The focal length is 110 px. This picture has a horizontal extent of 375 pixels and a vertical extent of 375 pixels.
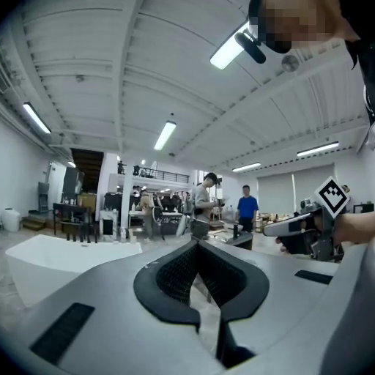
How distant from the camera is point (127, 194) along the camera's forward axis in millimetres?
3267

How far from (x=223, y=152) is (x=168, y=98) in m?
2.480

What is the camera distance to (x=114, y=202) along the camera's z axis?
10.438 feet

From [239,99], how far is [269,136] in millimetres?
1468

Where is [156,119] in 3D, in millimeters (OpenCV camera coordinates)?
(-683, -1456, 2123)

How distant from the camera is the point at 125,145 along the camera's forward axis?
3.313 m

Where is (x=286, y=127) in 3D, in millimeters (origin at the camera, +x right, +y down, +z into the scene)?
(2200, -1357, 1763)

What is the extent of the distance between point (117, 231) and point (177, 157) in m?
3.057

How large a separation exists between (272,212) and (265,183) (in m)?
1.358

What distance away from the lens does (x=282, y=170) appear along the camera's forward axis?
11.990 feet

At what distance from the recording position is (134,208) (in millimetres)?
3351

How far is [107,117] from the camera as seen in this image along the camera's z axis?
6.230 ft

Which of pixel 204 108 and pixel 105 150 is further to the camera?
pixel 105 150

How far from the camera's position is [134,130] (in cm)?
248.2

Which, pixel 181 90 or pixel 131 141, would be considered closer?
pixel 181 90

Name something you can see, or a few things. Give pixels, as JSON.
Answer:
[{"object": "railed mezzanine", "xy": [152, 174]}, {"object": "white ribbed ceiling", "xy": [88, 73]}]

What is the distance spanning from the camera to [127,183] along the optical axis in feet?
10.881

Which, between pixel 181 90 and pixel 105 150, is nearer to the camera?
pixel 181 90
